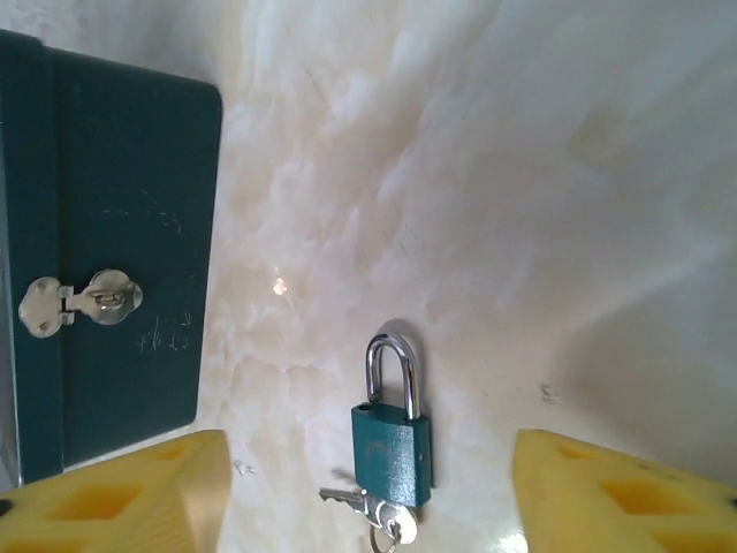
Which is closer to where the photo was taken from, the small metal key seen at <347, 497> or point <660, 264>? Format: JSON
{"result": "point <660, 264>"}
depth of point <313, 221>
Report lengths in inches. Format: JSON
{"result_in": 6.1}
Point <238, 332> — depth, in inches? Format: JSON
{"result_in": 7.6}
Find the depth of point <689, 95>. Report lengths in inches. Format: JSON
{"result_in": 3.2}
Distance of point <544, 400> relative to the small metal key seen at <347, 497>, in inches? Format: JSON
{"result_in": 3.2}
